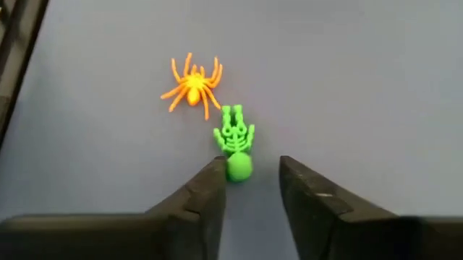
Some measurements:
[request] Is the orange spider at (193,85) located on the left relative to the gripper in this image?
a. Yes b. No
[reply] a. Yes
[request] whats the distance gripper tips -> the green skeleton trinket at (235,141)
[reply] 1.5 cm.
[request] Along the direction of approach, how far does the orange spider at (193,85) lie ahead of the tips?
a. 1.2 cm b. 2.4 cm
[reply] b. 2.4 cm
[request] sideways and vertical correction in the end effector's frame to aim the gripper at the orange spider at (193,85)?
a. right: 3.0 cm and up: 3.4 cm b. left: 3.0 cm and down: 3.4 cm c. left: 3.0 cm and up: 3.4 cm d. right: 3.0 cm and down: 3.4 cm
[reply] c. left: 3.0 cm and up: 3.4 cm
